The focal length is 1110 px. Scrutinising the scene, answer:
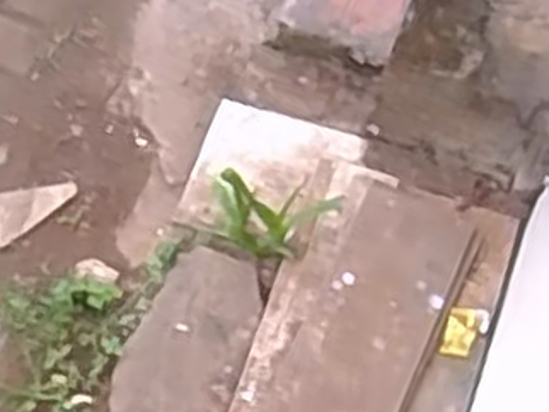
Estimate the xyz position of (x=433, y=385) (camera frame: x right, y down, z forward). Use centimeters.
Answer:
(20.6, 23.3, 143.6)

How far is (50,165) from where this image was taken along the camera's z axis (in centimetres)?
167.4

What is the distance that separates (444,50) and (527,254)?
0.942ft

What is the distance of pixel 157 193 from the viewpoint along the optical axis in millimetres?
1674

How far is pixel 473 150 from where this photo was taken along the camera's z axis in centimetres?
159.5

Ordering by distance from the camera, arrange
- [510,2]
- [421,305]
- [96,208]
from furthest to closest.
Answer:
[96,208] → [421,305] → [510,2]

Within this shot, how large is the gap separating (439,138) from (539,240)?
0.28 metres

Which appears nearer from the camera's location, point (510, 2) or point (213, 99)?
point (510, 2)

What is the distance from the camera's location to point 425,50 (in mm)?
1475

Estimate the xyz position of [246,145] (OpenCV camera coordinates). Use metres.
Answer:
(-0.043, -0.091, 1.687)

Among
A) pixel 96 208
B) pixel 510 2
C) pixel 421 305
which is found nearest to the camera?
pixel 510 2

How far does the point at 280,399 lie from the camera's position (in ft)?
4.55

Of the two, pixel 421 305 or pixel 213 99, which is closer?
pixel 421 305

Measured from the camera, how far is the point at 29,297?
155.4 cm

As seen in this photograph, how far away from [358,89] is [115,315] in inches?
20.28

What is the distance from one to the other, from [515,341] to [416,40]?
41.0cm

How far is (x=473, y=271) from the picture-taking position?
153.5 cm

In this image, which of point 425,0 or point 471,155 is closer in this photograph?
point 425,0

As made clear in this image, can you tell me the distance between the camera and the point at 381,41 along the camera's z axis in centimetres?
169.9

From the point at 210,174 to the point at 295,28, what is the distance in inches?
10.61

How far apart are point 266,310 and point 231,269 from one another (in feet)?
0.29

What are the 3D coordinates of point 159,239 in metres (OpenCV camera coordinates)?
(-0.168, 0.049, 1.621)

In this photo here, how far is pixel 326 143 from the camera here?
1.66 m
